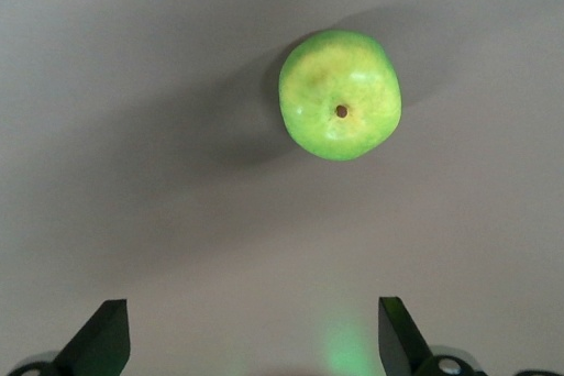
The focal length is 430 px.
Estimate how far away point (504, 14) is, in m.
0.29
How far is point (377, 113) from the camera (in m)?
0.26
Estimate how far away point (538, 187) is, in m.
0.37
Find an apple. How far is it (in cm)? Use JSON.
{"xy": [339, 84], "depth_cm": 25.0}
